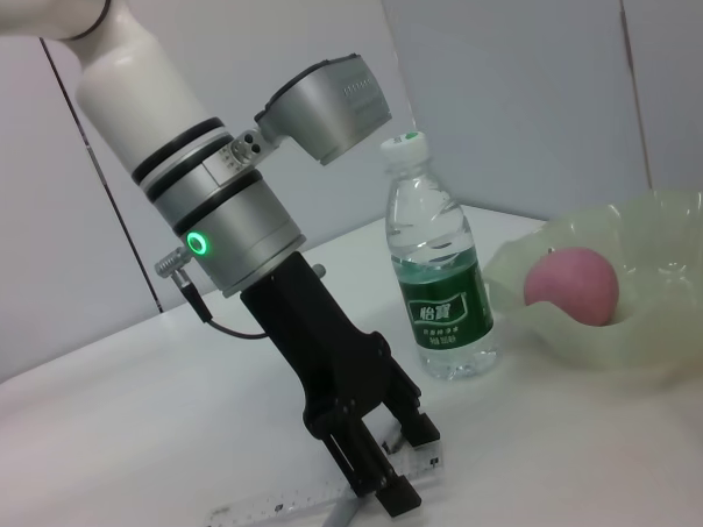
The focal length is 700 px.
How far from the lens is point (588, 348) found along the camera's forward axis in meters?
0.465

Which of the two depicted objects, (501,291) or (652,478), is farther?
(501,291)

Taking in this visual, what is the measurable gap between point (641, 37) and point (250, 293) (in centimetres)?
39.0

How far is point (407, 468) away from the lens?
414 millimetres

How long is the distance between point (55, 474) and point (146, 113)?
344mm

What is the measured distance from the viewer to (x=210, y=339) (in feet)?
2.433

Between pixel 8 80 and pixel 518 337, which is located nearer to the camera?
pixel 518 337

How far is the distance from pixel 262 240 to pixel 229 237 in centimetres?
1.7

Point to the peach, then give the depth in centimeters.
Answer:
(572,286), 50.0 centimeters

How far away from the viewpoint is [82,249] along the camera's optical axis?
0.828 m

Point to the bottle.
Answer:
(438, 283)

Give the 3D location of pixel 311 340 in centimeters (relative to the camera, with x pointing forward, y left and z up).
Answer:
(37.5, 2.1, -4.1)

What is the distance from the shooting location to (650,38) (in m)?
0.558

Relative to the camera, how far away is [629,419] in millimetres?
422

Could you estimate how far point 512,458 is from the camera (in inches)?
16.48

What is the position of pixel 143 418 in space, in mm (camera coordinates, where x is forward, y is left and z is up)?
(612, 179, -134)

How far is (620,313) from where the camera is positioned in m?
0.533

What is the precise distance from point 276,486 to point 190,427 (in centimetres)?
13.7

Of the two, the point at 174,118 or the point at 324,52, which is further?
the point at 324,52

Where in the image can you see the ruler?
(304, 506)
